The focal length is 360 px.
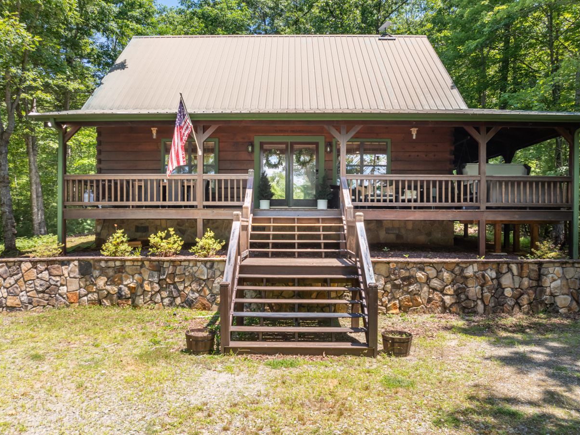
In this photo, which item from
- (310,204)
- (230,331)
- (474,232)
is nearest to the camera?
(230,331)

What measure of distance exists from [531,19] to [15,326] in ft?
61.0

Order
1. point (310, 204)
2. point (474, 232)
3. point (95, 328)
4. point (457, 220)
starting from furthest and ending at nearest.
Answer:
point (474, 232), point (310, 204), point (457, 220), point (95, 328)

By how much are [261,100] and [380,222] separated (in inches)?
200

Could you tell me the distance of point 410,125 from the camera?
352 inches

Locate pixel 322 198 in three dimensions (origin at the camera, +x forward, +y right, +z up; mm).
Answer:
(10170, 917, 522)

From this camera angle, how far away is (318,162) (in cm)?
1079

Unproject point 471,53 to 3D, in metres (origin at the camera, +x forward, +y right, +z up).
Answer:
(15.89, 8.02, 7.23)

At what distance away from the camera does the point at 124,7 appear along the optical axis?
18.7m

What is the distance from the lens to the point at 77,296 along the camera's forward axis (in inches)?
281

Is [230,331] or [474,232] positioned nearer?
[230,331]

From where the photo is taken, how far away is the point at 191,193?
860cm

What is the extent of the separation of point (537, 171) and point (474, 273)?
12.6m

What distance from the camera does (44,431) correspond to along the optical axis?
3338 millimetres

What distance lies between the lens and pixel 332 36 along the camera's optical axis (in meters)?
14.0

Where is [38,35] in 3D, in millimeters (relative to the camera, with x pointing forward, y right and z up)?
(13038, -8834, 6428)

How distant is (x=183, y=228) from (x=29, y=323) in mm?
4468

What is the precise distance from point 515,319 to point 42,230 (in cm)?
1723

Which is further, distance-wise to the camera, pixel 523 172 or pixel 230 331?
pixel 523 172

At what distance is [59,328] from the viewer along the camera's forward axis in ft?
19.8

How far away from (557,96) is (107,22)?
18.7 m

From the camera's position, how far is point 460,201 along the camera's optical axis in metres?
8.97

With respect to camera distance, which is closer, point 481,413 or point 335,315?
point 481,413
